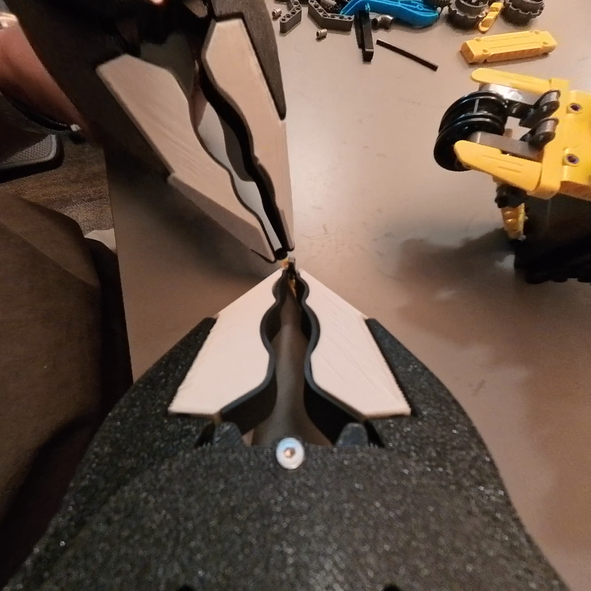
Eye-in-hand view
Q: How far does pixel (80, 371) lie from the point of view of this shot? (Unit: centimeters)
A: 13 centimeters
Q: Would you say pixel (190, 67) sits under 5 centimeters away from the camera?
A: No
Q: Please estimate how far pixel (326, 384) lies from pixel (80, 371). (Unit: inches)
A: 5 inches
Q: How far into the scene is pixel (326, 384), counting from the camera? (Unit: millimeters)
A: 71 millimeters
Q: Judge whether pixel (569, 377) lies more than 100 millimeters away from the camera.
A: Yes
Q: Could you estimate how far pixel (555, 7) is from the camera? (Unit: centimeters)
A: 27 centimeters
